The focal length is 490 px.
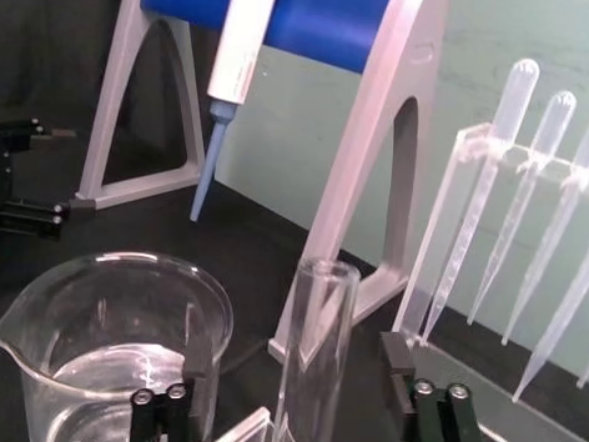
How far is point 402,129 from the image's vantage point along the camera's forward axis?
363 millimetres

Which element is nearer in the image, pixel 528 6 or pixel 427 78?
pixel 427 78

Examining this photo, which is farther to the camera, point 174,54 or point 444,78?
point 444,78

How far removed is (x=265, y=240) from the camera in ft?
1.696

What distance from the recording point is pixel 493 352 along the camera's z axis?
0.425 metres

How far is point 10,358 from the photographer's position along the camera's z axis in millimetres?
325

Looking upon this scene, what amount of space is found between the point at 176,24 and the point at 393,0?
0.895 feet

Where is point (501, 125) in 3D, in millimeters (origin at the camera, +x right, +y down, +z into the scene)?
(121, -57, 296)

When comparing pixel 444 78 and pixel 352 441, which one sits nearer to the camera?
pixel 352 441

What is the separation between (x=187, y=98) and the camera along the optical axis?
0.542 metres

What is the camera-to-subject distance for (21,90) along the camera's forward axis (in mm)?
721

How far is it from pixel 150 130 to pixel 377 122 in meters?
0.729

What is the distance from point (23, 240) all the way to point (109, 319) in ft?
0.792

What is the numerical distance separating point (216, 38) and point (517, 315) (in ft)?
2.436

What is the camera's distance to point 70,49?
2.419ft

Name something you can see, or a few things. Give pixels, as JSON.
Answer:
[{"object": "test tube", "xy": [317, 324]}]

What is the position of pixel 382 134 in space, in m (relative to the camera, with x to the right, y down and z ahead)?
(0.056, -0.056, 0.317)

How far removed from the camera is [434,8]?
0.980 feet
